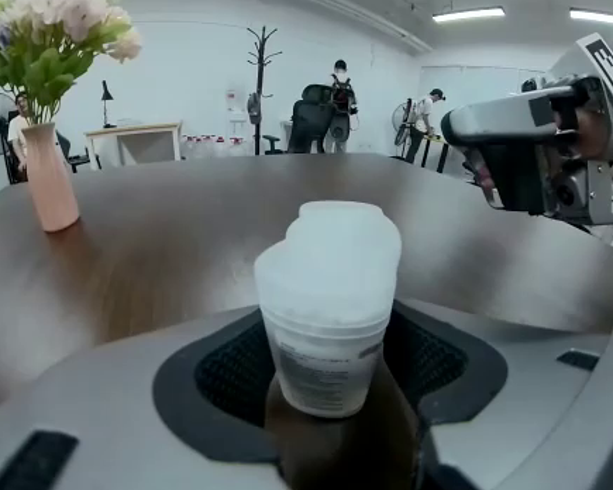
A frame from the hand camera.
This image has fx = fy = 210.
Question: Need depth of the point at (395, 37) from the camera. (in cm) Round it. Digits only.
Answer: 273

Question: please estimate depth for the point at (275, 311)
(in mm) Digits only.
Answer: 82

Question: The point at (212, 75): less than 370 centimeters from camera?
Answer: yes

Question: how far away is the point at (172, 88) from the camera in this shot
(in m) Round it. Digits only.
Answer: 1.95

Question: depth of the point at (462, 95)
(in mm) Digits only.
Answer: 2733

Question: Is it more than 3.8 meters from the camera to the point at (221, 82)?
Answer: no

